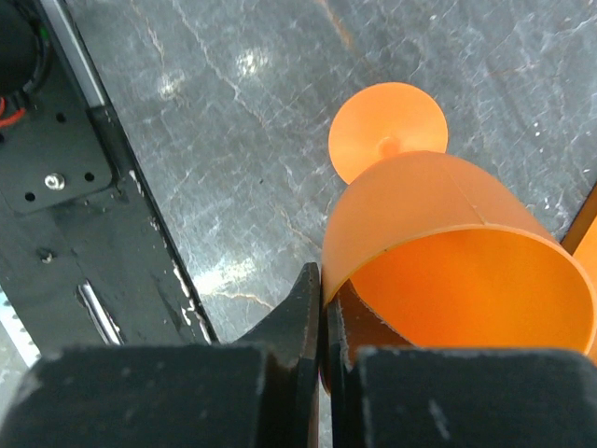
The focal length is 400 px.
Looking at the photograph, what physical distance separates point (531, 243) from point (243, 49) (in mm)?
223

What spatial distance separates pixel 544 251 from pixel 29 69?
0.285 metres

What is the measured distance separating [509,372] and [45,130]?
30.6 cm

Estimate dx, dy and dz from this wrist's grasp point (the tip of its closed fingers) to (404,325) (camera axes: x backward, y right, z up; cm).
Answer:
(-0.8, 3.2, -2.3)

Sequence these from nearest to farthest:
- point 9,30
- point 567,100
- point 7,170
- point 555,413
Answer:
point 555,413
point 9,30
point 7,170
point 567,100

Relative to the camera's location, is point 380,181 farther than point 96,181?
No

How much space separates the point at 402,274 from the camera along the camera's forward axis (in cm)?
17.0

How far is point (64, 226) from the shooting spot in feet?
0.945

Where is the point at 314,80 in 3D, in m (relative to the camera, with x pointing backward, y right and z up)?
(-0.282, 0.012, 0.100)

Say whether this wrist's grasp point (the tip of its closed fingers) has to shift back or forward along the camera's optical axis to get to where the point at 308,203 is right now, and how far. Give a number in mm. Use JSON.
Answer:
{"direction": "forward", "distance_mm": 151}

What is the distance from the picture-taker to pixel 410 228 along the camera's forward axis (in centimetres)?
9.9

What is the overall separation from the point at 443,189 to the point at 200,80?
215 mm

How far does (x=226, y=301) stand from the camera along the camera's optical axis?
312 millimetres

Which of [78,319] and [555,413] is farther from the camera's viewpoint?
[78,319]

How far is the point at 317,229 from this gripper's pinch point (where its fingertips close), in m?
0.157

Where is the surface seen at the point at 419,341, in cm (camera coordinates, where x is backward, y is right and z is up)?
(-15.2, 4.7, -4.5)

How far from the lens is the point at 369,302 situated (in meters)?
0.160

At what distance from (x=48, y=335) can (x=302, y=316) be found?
0.281 meters

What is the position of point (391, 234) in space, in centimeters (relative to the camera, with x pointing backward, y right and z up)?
(-10.1, 2.4, -0.3)

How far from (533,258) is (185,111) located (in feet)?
0.768

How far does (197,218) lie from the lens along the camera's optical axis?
0.297m

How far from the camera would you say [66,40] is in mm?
267

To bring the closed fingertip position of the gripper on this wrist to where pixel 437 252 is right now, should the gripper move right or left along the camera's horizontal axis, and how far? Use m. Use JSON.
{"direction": "right", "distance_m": 0.050}

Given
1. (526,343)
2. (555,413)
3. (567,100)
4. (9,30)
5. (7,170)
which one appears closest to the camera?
(555,413)

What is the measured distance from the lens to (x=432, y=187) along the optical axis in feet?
0.378

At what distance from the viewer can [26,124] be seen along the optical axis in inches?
10.55

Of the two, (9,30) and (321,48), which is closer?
(9,30)
